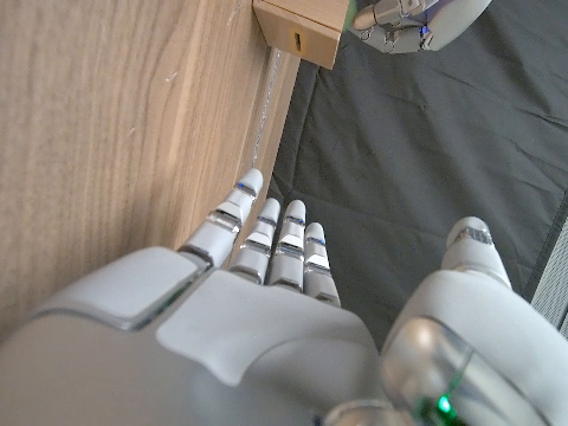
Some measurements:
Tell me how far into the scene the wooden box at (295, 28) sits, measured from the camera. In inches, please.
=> The depth is 11.1 inches.
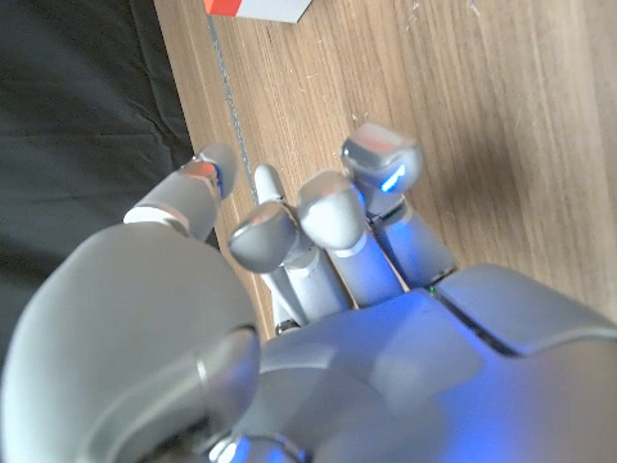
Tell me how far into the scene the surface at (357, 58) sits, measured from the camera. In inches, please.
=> The depth is 8.6 inches.
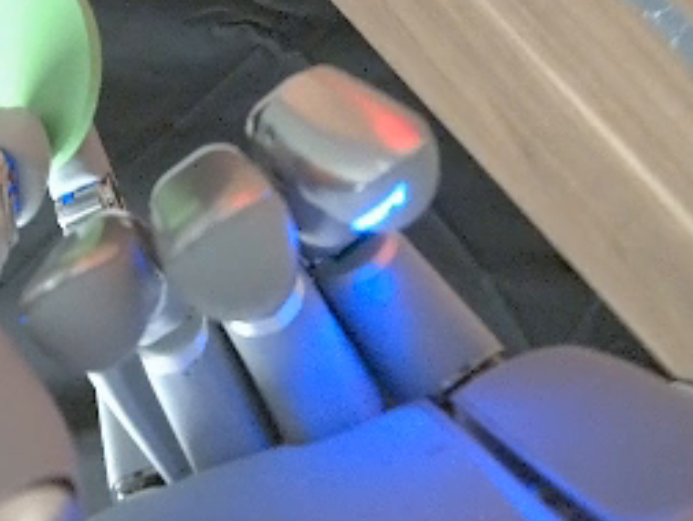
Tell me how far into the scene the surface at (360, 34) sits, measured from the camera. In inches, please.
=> The depth is 24.8 inches.
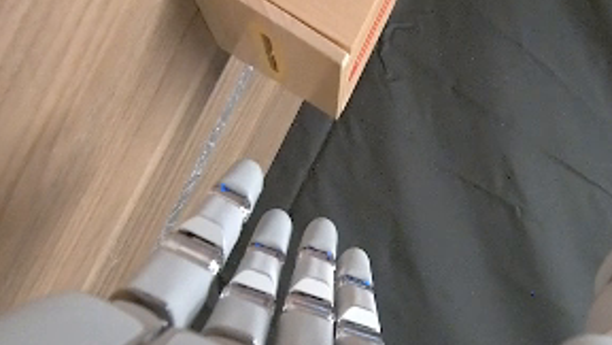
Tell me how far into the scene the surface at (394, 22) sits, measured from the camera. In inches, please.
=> The depth is 27.6 inches.
